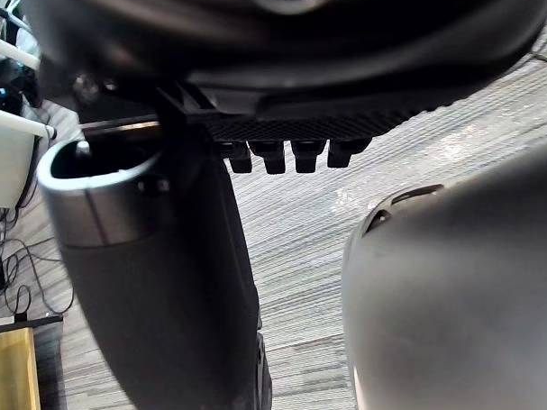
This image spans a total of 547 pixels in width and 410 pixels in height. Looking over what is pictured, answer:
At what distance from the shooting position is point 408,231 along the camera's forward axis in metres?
0.14

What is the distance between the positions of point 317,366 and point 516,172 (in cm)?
57.8

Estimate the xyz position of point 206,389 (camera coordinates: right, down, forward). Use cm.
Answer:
(-1.5, 4.1, 6.0)

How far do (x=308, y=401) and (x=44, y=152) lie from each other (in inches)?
58.49

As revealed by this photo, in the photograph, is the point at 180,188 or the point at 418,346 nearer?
the point at 180,188

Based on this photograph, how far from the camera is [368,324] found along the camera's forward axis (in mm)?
131

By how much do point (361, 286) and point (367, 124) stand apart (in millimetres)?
102

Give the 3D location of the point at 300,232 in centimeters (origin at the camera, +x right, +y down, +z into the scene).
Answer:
(6.4, 6.4, 63.9)

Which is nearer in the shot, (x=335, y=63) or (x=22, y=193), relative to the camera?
(x=335, y=63)

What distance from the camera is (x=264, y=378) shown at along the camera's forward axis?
3.55 inches

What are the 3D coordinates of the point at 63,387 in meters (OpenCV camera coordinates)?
(-0.778, 0.678, 0.989)

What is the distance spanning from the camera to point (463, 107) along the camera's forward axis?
0.51m

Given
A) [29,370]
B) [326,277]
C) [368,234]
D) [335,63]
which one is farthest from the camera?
[29,370]

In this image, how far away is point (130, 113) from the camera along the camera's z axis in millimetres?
48

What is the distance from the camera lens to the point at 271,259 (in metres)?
0.67

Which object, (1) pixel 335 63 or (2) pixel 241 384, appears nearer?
(1) pixel 335 63

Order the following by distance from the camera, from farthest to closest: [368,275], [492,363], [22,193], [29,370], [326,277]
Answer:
[22,193], [29,370], [326,277], [368,275], [492,363]

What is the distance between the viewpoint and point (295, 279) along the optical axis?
62.8 cm

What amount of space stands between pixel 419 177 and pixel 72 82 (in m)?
0.58

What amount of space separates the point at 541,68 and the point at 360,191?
0.37 meters

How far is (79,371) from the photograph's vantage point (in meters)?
0.96

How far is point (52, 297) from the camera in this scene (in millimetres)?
1089

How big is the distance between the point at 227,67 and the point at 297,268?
2.010 ft
